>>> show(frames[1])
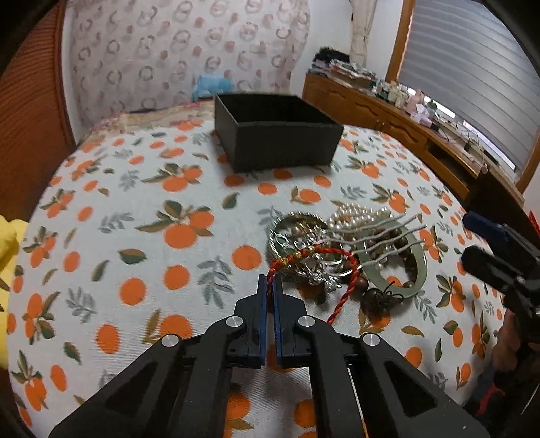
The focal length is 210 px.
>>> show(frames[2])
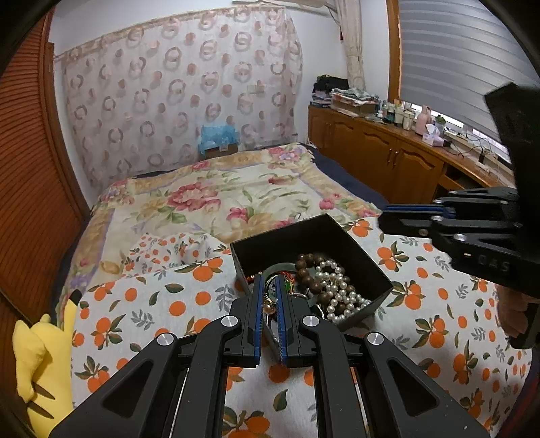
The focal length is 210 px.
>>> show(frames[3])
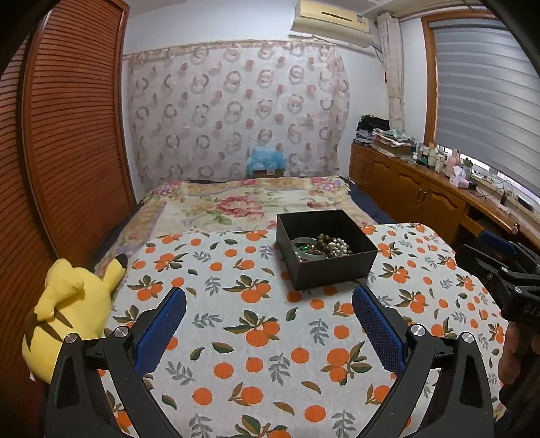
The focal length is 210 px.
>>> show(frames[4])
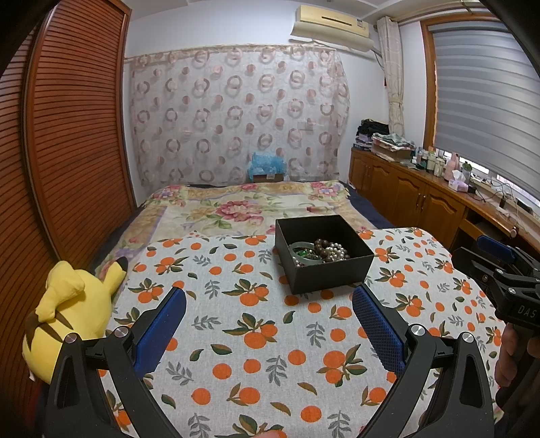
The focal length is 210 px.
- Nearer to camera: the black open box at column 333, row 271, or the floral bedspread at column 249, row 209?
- Of the black open box at column 333, row 271 and the floral bedspread at column 249, row 209, the camera is closer to the black open box.
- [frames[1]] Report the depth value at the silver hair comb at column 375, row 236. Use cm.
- Along the camera's viewing axis, the silver hair comb at column 375, row 236 is 15.1 cm out.
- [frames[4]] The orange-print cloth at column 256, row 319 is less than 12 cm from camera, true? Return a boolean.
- false
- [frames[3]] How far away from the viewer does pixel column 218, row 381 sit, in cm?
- Measured from the camera, pixel column 218, row 381 is 17.3 cm away.
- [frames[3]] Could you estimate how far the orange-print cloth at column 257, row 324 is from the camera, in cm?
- Along the camera's viewing axis, the orange-print cloth at column 257, row 324 is 24.1 cm out.
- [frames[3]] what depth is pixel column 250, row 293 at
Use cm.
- The camera sees pixel column 250, row 293 at a depth of 28.3 cm.
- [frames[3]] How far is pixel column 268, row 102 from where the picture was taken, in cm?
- Pixel column 268, row 102 lies at roughly 179.0 cm from the camera.
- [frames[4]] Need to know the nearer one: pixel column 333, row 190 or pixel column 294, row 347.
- Measured from the camera, the closer of pixel column 333, row 190 and pixel column 294, row 347 is pixel column 294, row 347.
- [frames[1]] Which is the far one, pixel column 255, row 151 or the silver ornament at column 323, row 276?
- Comparing the silver ornament at column 323, row 276 and pixel column 255, row 151, the more distant object is pixel column 255, row 151.
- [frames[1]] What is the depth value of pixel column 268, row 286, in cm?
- The depth of pixel column 268, row 286 is 11.2 cm.
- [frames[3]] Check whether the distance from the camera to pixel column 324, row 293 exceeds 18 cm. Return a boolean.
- true
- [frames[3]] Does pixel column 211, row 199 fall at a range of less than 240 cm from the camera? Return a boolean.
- true
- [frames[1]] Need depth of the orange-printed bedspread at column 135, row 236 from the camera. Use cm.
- Relative to the camera, the orange-printed bedspread at column 135, row 236 sits at a depth of 14.4 cm.
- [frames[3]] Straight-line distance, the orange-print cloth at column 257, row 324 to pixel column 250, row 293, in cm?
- Going straight from the orange-print cloth at column 257, row 324 to pixel column 250, row 293 covers 5.1 cm.
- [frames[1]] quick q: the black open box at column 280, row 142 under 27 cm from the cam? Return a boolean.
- true
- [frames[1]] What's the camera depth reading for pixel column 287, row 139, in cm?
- The camera is separated from pixel column 287, row 139 by 19.8 cm.
